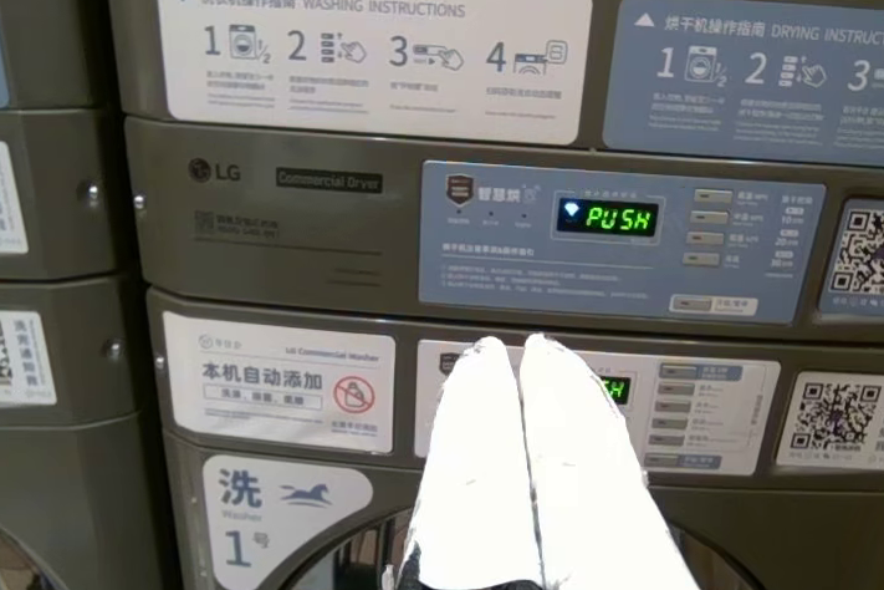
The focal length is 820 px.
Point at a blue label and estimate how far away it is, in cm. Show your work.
Location: (764, 81)
Edge pixels: (824, 162), (834, 7)
Span in pixels = sqrt((834 - 824)^2 + (162 - 7)^2) = 155 px
Real span: about 9.6 cm
Distance from the camera = focal length * real span / span in pixels = 820 * 9.6 / 155 = 50.8 cm
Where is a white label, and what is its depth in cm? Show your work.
Location: (300, 50)
Edge pixels: (162, 43), (585, 68)
Span in pixels = sqrt((585 - 162)^2 + (68 - 43)^2) = 424 px
Real span: about 28.2 cm
Distance from the camera = focal length * real span / span in pixels = 820 * 28.2 / 424 = 54.5 cm
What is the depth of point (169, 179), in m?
0.591
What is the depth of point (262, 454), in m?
0.688
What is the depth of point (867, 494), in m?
0.688
